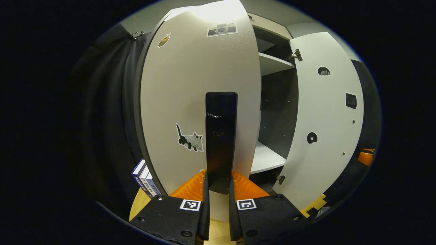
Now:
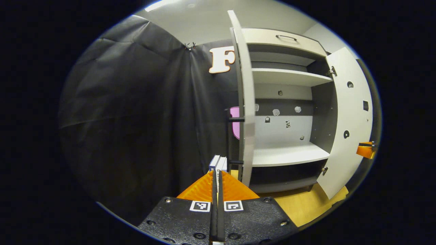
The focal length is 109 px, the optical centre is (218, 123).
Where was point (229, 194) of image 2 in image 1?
on the gripper
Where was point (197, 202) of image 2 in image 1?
on the gripper
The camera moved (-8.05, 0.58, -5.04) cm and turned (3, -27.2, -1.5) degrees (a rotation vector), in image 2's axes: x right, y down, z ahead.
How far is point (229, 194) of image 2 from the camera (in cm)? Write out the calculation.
In image 1: it moves with the camera, so can't triangulate
Estimated depth: about 7.4 cm
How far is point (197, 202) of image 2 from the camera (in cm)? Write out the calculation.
In image 1: it moves with the camera, so can't triangulate
Estimated depth: about 5.7 cm
